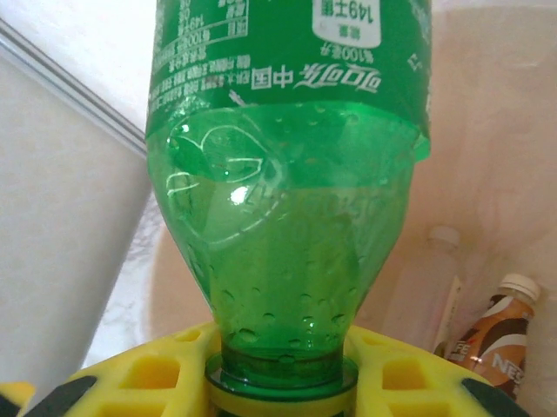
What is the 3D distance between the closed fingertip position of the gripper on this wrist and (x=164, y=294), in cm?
12.8

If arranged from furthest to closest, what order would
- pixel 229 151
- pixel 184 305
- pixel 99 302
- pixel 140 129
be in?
pixel 140 129, pixel 99 302, pixel 184 305, pixel 229 151

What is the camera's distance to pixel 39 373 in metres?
0.630

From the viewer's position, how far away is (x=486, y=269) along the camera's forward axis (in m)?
0.370

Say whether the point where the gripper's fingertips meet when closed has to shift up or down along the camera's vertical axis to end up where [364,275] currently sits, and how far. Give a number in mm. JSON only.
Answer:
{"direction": "up", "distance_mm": 23}

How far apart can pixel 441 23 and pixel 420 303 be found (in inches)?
10.70

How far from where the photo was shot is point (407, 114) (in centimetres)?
6.5

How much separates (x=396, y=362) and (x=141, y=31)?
591 mm

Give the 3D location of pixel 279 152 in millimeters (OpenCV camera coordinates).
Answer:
(0, -10, 60)

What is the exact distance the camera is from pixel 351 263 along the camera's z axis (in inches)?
2.62

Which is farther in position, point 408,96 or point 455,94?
point 455,94

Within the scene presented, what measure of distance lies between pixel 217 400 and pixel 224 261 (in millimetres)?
28

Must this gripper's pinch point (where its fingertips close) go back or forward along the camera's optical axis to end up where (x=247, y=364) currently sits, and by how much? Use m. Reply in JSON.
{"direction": "back", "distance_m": 0.025}

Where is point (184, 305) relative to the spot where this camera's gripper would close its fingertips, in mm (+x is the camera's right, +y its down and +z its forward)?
(-58, 21, 115)

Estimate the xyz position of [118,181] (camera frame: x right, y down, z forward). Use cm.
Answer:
(-36.8, -7.0, 78.7)

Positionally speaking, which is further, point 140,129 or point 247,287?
point 140,129

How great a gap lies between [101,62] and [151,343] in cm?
67.0

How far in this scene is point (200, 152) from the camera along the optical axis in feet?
0.212

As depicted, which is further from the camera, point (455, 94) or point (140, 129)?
point (140, 129)

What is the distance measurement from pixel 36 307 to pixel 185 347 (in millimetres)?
717

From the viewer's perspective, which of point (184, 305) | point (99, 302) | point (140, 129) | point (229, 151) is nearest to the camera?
point (229, 151)

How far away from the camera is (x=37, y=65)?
0.623 m

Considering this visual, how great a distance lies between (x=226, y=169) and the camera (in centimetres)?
6.3

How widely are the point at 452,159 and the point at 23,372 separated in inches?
29.97

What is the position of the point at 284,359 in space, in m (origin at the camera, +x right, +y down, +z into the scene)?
(0.001, 0.029, 0.066)

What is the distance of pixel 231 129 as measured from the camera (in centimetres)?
6.1

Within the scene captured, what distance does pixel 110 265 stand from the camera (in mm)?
758
